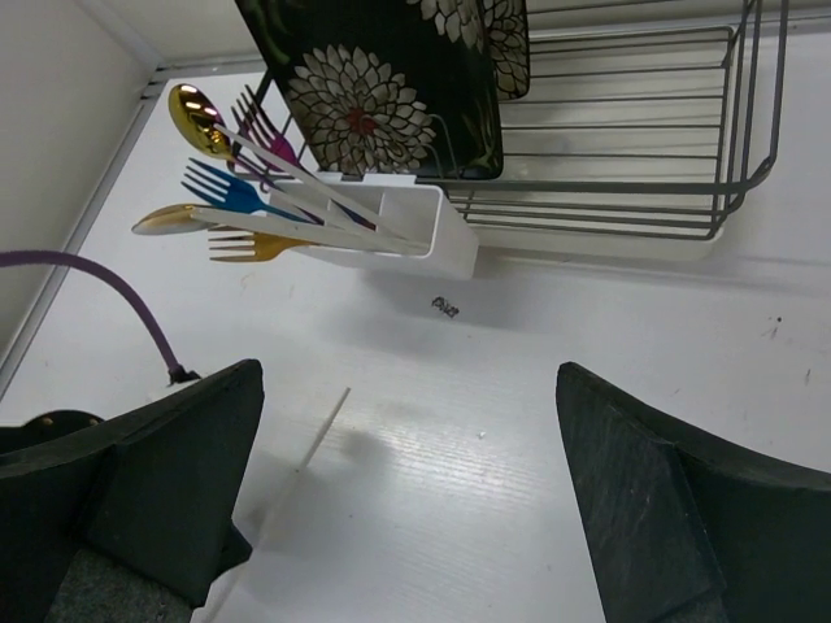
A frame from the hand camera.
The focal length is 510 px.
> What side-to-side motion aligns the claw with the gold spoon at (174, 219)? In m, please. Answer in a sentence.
Taken left-right from the claw, the gold spoon at (174, 219) is located 0.154 metres left.
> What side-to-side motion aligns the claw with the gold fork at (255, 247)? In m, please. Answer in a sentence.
Taken left-right from the claw, the gold fork at (255, 247) is located 0.116 metres left.
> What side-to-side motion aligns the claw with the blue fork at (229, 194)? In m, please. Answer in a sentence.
Taken left-right from the claw, the blue fork at (229, 194) is located 0.126 metres left.
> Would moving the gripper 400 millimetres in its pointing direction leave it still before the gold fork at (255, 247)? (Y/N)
N
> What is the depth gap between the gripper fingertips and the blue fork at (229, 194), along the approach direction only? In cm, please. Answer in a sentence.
Only counting the approach direction, the blue fork at (229, 194) is forward of the fingertip plane by 19.2 centimetres.
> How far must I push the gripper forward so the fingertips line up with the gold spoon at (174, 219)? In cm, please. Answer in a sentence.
To be level with the gold spoon at (174, 219), the gripper must still advance 16.5 centimetres.
